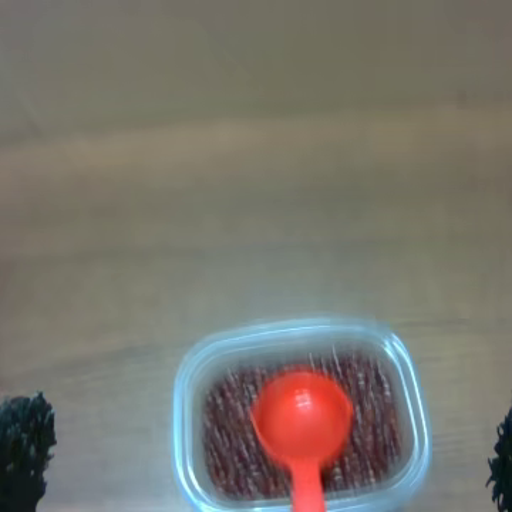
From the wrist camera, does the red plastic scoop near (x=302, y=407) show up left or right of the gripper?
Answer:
Hmm, right.
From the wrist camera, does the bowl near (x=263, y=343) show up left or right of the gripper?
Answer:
Hmm, left.
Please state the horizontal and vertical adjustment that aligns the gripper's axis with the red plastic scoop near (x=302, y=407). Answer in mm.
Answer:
It's 14 mm to the right and 163 mm down.
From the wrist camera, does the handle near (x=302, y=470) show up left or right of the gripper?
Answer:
Hmm, right.
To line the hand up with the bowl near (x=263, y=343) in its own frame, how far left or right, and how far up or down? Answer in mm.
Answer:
The sideways and vertical offset from the gripper's axis to the bowl near (x=263, y=343) is 13 mm to the left and 116 mm down.
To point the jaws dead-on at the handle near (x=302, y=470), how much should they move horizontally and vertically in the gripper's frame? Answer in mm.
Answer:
The sideways and vertical offset from the gripper's axis to the handle near (x=302, y=470) is 12 mm to the right and 159 mm down.
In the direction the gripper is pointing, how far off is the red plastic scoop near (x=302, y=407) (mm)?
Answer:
Around 181 mm to go.
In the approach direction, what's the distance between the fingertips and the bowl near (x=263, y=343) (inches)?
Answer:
About 7.5 in along the axis.
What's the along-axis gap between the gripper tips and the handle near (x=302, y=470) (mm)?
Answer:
Estimated 124 mm.
